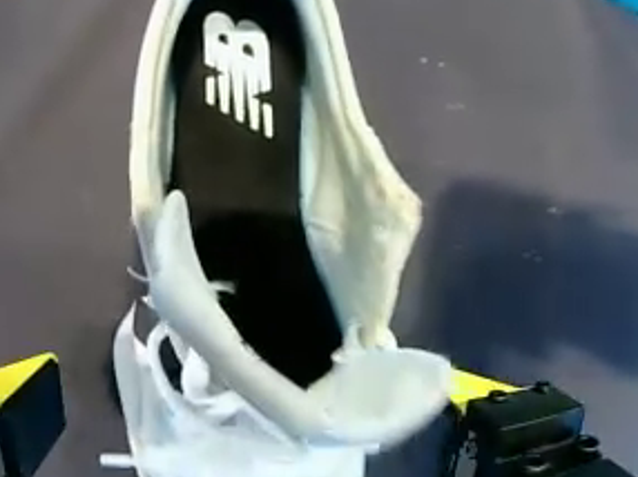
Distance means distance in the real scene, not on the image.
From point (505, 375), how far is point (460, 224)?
3.73 inches

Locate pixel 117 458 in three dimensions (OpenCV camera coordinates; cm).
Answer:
(-9.6, 11.4, 20.3)

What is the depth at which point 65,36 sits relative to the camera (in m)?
0.212

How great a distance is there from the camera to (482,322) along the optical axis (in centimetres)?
25.5

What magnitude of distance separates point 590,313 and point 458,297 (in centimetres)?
11.0

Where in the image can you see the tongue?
[257,393]

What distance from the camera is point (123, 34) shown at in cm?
21.9

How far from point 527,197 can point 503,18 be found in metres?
0.121

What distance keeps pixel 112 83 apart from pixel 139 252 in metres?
0.090

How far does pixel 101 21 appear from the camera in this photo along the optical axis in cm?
21.7

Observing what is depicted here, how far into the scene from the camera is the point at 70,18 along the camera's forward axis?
213 millimetres

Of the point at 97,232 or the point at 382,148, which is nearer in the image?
the point at 97,232

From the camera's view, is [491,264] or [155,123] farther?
[491,264]

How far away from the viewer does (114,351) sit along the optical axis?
7.74 inches

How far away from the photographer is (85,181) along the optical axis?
0.690 feet

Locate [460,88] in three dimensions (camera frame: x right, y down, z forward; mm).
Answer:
(88, -87, 263)

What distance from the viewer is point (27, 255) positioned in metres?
0.201
